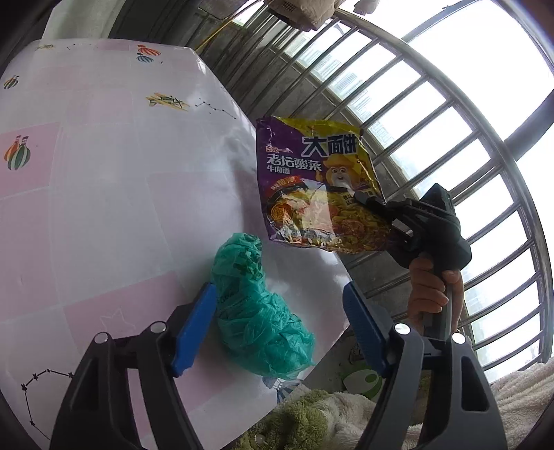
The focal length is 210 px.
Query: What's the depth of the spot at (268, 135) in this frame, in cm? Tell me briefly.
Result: The camera is separated from the spot at (268, 135) by 25 cm.
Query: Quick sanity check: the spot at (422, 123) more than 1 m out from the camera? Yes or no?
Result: No
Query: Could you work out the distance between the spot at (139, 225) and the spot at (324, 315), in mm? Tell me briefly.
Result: Between the spot at (139, 225) and the spot at (324, 315), the distance is 203 mm.
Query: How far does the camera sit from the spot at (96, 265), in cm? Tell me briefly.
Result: From the lens, the spot at (96, 265) is about 10 cm away.
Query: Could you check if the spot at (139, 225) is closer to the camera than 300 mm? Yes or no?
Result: Yes
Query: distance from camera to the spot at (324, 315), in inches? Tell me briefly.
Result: In camera coordinates, the spot at (324, 315) has a depth of 9 in.
